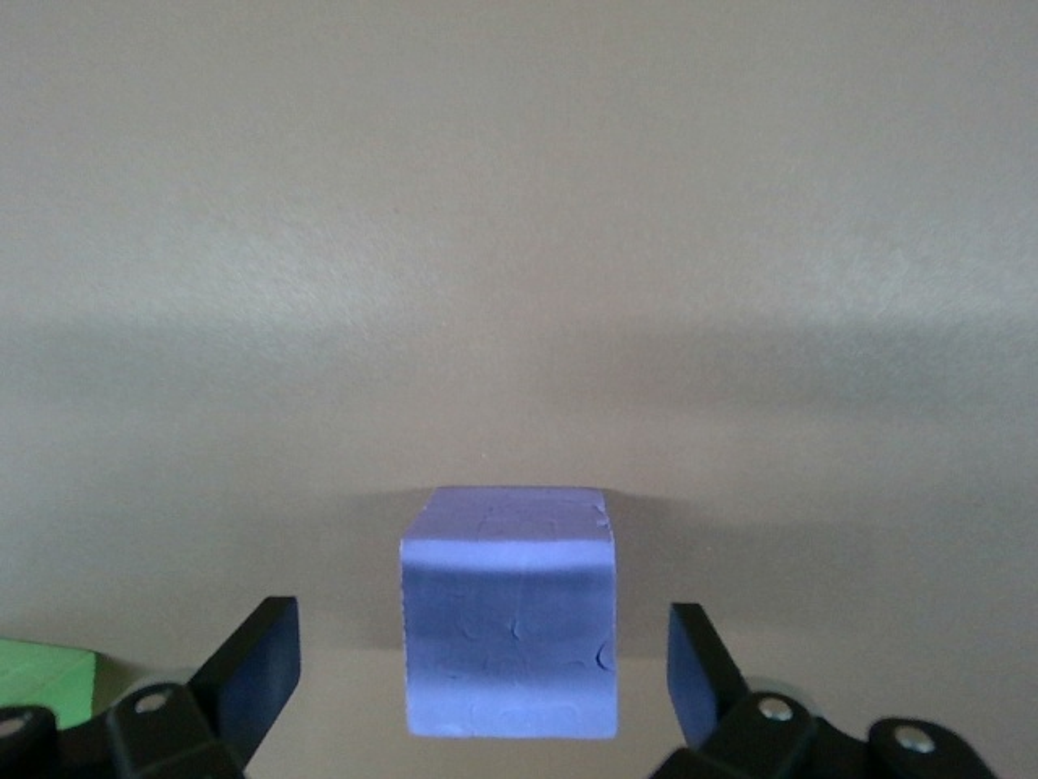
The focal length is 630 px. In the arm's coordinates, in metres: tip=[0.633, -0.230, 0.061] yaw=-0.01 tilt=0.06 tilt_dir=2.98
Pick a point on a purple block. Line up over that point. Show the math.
Purple block: at (510, 567)
Where the gripper would land: (487, 623)
Offset right in the image: about 0.007 m
Offset up in the image: about 0.016 m
Image right, in the arm's axes = (cos(yaw), sin(yaw)) = (cos(-0.01), sin(-0.01)) = (1.000, -0.010)
Image up, in the arm's axes = (-sin(yaw), cos(yaw)) = (0.010, 1.000)
Move = offset right * image right + offset up * image up = 0.007 * (1.000, -0.010) + 0.016 * (0.010, 1.000) = (0.007, 0.016) m
New position = tip + move = (0.633, -0.230) + (0.007, 0.016) = (0.640, -0.214) m
Distance to move = sqrt(0.007^2 + 0.016^2) = 0.017 m
Lined up before the move (within 0.02 m)? 0.017 < 0.02, so yes
